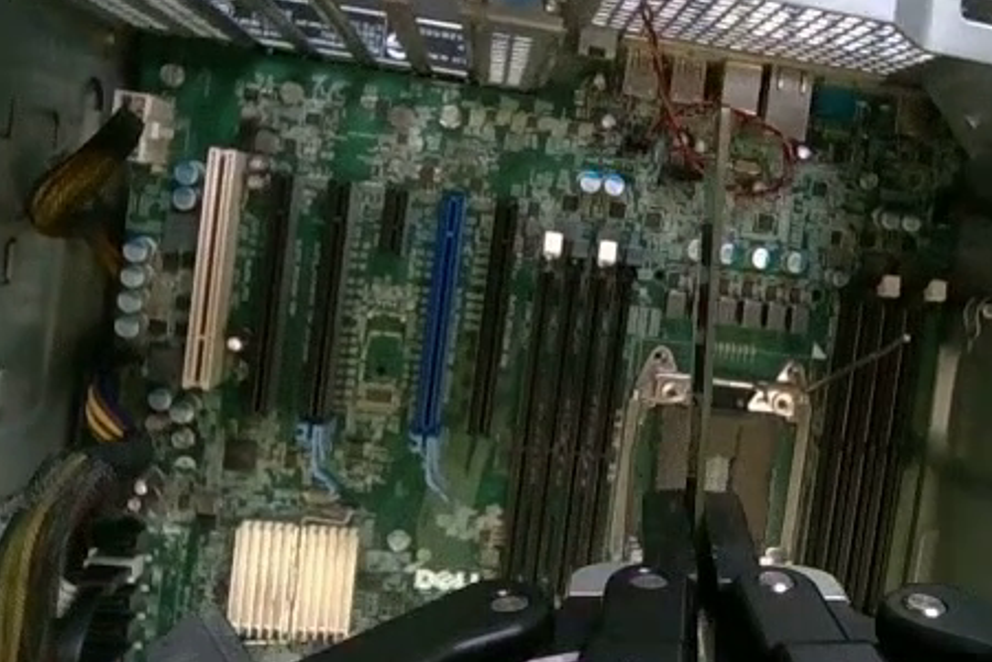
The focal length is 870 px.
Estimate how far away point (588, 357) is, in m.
0.348
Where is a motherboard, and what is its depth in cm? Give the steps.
Location: (408, 322)
Edges: (122, 347), (909, 381)
Apparent size = sqrt((909 - 122)**2 + (381 - 347)**2) = 788 px
Physical size ~ 31.5 cm
Depth = focal length * physical size / apparent size = 870 * 31.5 / 788 = 34.8 cm
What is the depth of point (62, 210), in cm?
25.5
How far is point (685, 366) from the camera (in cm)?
35.6
